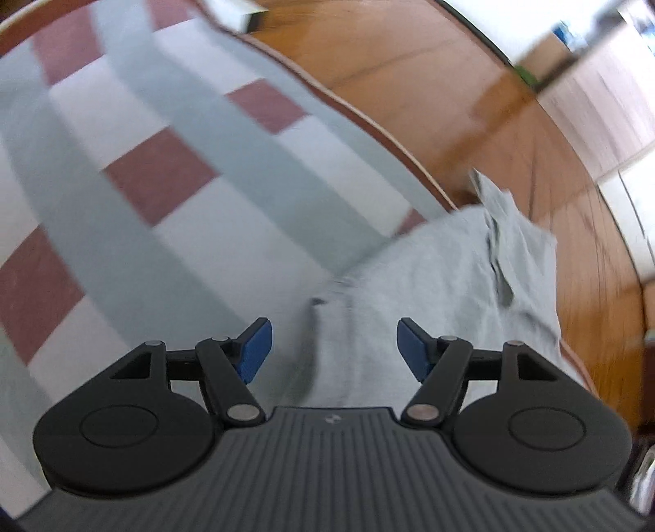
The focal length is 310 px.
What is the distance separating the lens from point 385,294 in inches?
7.70

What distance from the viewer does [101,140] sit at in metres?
0.159

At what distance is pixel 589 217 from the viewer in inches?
23.30

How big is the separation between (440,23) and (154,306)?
946 mm

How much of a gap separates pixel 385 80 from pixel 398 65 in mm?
74

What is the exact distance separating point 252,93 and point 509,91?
29.91 inches

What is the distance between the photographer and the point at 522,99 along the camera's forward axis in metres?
0.694

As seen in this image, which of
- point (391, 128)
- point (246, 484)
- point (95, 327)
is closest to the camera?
point (246, 484)

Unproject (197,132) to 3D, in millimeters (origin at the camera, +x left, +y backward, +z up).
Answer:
(97, -195, 90)

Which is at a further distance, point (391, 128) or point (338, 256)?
point (391, 128)

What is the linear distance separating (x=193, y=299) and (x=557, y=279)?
45.6cm

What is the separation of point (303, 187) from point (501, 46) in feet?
3.920

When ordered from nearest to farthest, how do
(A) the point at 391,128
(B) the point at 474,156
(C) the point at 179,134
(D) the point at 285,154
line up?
(C) the point at 179,134, (D) the point at 285,154, (A) the point at 391,128, (B) the point at 474,156

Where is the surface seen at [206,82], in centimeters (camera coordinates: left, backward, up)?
(10.5, -21.2, 14.7)

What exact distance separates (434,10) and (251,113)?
0.951 metres

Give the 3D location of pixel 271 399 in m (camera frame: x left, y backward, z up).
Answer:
(0.033, -0.157, -0.081)

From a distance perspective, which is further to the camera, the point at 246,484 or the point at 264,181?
the point at 264,181

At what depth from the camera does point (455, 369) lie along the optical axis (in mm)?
76

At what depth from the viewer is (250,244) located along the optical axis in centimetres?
18.5

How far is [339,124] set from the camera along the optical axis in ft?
0.856

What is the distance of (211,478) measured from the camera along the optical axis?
0.126ft

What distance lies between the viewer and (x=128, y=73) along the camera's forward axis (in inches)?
7.12

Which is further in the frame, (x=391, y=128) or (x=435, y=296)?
(x=391, y=128)
